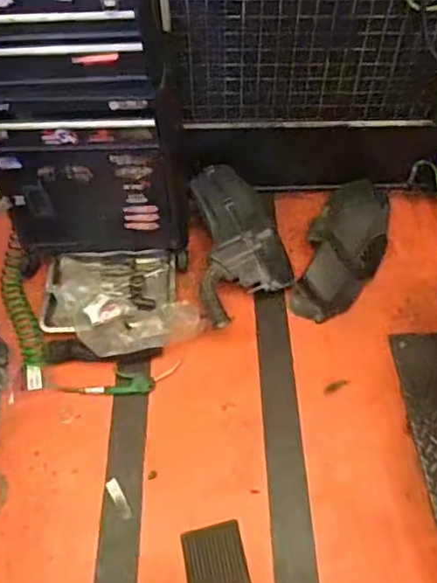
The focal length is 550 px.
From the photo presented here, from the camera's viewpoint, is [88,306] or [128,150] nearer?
[128,150]

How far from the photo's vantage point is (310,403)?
5.088 ft

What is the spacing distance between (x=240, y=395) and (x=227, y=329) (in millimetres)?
197

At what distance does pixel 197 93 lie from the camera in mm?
1631

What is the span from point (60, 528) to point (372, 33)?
5.094ft

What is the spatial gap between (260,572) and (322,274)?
2.657ft

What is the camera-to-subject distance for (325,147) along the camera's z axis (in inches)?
71.54

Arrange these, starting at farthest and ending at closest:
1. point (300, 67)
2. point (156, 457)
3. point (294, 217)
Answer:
point (294, 217), point (300, 67), point (156, 457)

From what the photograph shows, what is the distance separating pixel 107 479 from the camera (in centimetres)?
143.4

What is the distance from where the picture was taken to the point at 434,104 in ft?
5.571

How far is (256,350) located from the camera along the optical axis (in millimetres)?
1617

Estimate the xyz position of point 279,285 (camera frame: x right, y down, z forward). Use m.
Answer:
(0.188, -0.021, 1.698)

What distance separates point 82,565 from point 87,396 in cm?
40.1

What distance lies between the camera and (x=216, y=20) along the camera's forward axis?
1.496 meters

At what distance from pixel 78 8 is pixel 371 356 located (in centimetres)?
120.2

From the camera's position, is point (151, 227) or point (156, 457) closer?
point (156, 457)

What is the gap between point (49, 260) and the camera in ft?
5.731

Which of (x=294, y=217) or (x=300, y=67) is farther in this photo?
(x=294, y=217)

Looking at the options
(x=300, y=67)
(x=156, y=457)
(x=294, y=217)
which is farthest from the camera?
(x=294, y=217)

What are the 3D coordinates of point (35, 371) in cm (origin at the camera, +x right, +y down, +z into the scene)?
(-51.2, 21.8, 161.6)

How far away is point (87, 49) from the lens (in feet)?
4.179

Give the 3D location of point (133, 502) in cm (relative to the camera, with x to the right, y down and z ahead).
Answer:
(-20.2, 50.1, 140.5)

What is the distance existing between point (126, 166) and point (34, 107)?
27.5 centimetres
